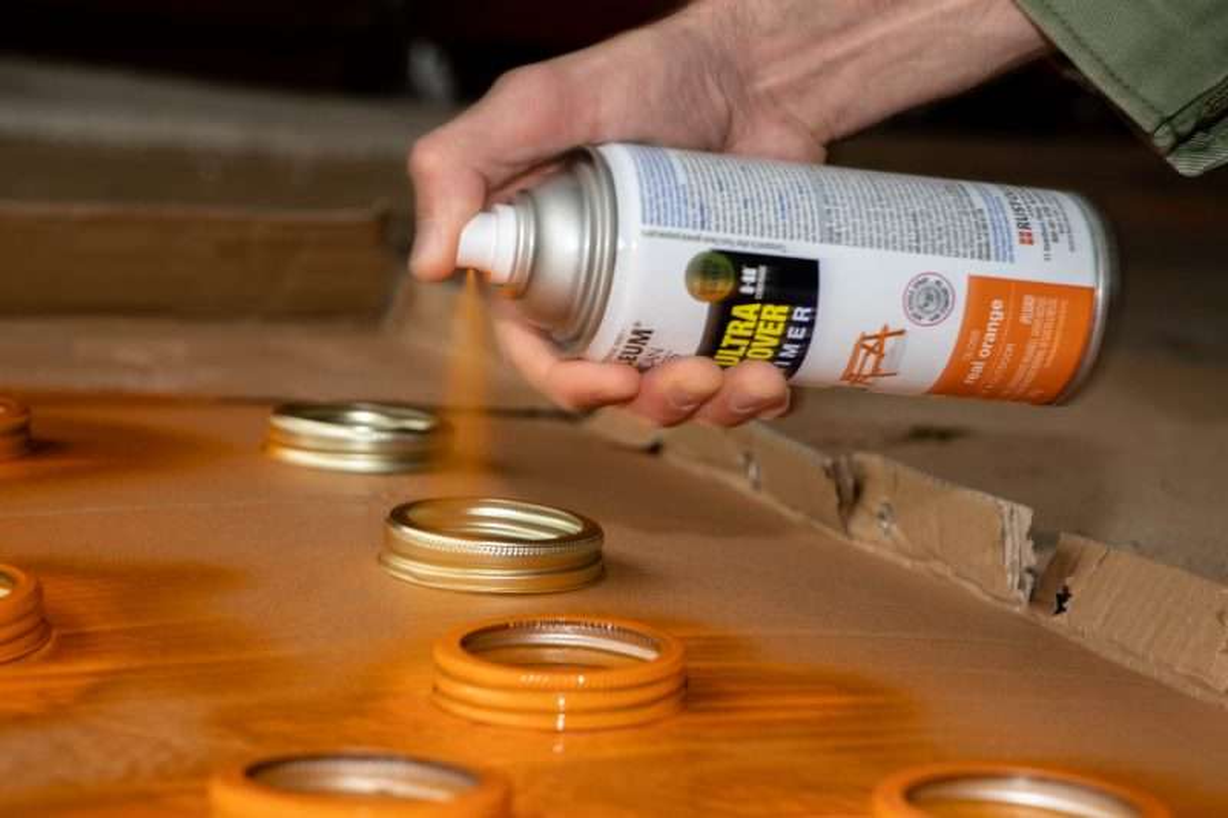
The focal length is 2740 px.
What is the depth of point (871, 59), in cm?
112.4
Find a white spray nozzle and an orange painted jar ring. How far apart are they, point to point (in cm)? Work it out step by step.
White spray nozzle: pixel (490, 243), depth ~ 95.1 cm
Orange painted jar ring: pixel (565, 689), depth ~ 78.8 cm
Gap across the image ~ 14.1 cm
Depth gap = 95.1 - 78.8 = 16.3 cm
Distance = sqrt(gap across the image**2 + depth gap**2) = sqrt(14.1**2 + 16.3**2) = 21.6 cm
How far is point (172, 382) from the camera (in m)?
1.278
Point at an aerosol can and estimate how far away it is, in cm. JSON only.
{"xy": [808, 273], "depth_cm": 92.8}
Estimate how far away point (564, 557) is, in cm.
92.6
